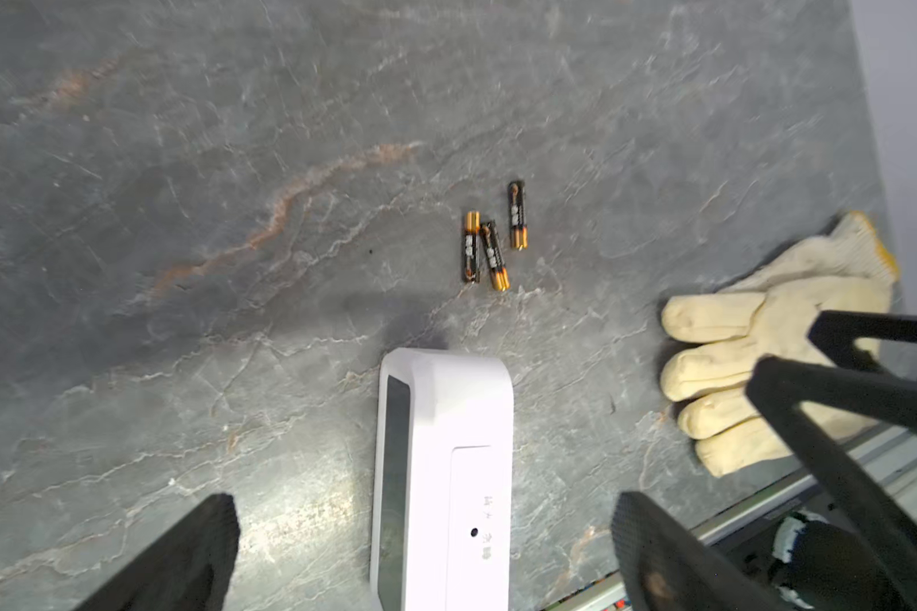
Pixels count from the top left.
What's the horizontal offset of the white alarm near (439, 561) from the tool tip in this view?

right by 10 millimetres

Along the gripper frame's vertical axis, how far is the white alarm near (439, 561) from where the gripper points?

down by 78 millimetres

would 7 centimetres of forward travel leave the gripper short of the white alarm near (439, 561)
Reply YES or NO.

NO

